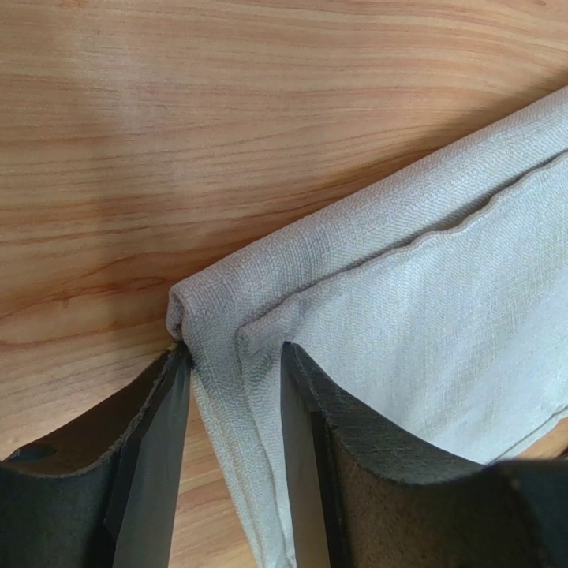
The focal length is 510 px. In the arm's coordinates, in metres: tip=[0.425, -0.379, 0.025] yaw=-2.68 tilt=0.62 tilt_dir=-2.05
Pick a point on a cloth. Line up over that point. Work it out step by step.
Cloth: pixel (441, 285)
Spot straight below the gripper: (231, 351)
Gap right in the picture ≈ 0.090 m
Gap up in the picture ≈ -0.002 m
Picture right, in the arm's axes = (cos(yaw), sin(yaw)) = (cos(-2.68), sin(-2.68)) = (-0.895, -0.445)
Picture up, in the arm's axes = (-sin(yaw), cos(yaw)) = (0.445, -0.895)
Move = gap right · picture right + gap up · picture up = 0.090 · (-0.895, -0.445) + (-0.002) · (0.445, -0.895) = (-0.081, -0.038) m
New position = tip + move = (0.425, -0.379) + (-0.081, -0.038) = (0.344, -0.417) m
Distance to move = √((-0.081)² + (-0.038)²) = 0.089 m
Lined up before the move (within 0.02 m)? 0.089 ≥ 0.02, so no
